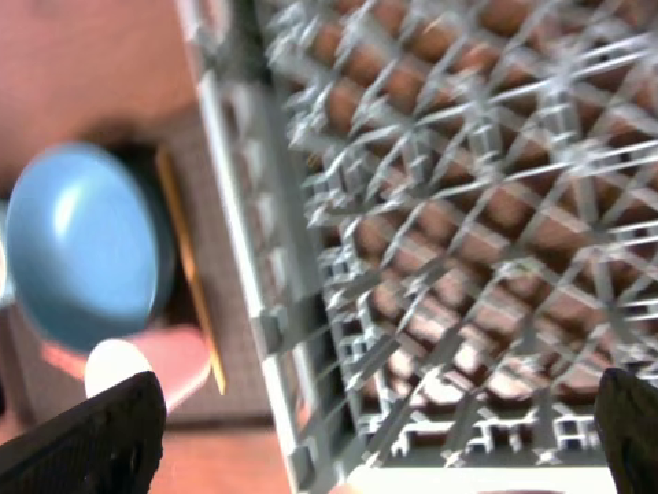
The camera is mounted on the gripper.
Say how far the tool tip is from the pink cup.
(A) 27.4 inches
(B) 13.5 inches
Answer: (B) 13.5 inches
